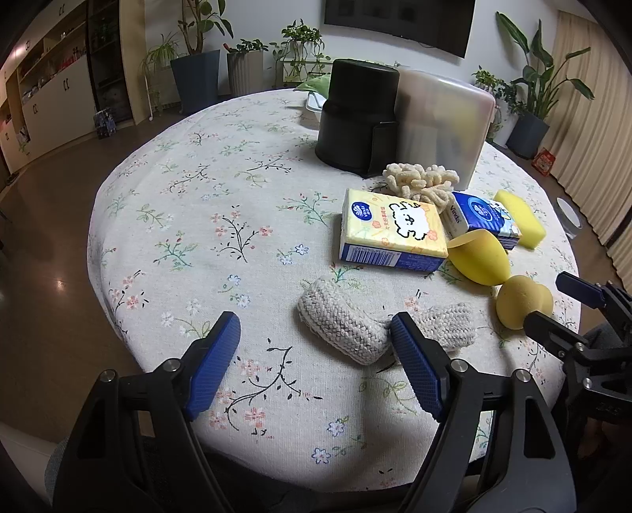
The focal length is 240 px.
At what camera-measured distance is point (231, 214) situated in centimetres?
19.0

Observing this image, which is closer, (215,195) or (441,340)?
(441,340)

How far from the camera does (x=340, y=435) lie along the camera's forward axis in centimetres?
9.4

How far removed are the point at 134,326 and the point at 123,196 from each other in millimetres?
159

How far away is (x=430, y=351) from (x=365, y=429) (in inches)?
2.26

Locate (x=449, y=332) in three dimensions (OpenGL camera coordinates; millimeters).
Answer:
(74, -44, -114)

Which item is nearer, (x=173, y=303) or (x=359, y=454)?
(x=359, y=454)

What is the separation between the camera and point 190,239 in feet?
0.558

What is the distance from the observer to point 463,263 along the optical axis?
0.492 feet

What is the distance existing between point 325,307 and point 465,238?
4.55 inches

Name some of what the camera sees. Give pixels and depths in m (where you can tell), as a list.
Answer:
- round table (197, 197): 0.202 m
- grey knitted cloth (344, 328): 0.115 m
- peanut-shaped yellow sponge (521, 300)

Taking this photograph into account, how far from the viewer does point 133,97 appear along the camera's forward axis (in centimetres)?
141.0

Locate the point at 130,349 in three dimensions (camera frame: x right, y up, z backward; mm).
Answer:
(-116, -61, -112)

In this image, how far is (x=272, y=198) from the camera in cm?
20.6

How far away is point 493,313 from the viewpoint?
14.4cm

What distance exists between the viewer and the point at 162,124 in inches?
60.11

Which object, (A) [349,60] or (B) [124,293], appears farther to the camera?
(A) [349,60]

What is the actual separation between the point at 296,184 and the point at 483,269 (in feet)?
0.576
